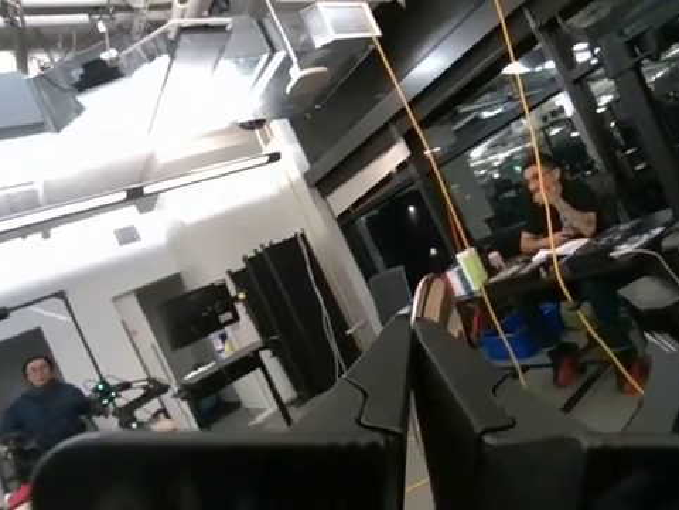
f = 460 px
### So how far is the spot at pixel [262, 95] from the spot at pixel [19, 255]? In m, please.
~2.41 m

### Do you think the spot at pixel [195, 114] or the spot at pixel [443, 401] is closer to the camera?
The spot at pixel [443, 401]

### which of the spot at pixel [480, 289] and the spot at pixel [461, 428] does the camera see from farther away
The spot at pixel [480, 289]

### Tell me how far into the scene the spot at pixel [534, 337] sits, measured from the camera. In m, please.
~3.17 m

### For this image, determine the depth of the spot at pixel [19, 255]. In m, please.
~3.90 m

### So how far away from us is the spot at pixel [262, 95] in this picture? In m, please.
~3.67 m

